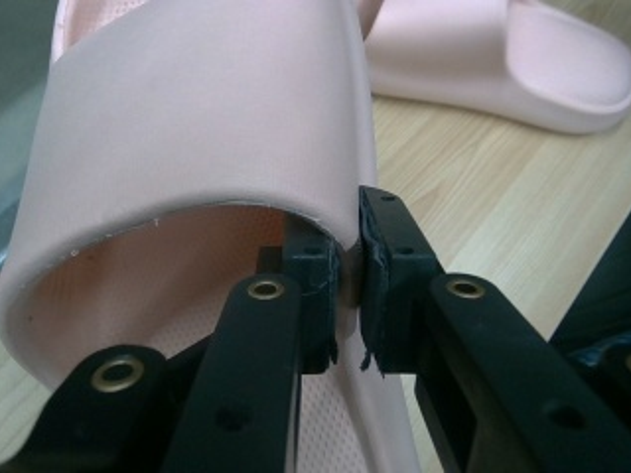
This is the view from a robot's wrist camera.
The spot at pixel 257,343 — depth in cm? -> Somewhere near 6.5 cm.
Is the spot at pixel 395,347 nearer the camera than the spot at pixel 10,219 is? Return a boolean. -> true
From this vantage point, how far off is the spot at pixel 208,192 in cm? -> That's 9.2 cm.
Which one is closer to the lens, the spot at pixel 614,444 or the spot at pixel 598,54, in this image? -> The spot at pixel 614,444 is nearer.
